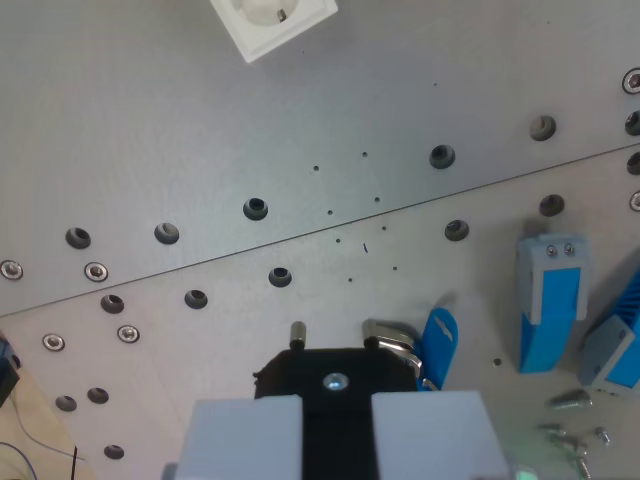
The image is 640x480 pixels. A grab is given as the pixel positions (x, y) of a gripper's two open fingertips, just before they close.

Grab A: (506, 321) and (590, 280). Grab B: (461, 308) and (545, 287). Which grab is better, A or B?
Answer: A

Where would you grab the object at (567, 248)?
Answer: [[485, 301], [598, 303]]

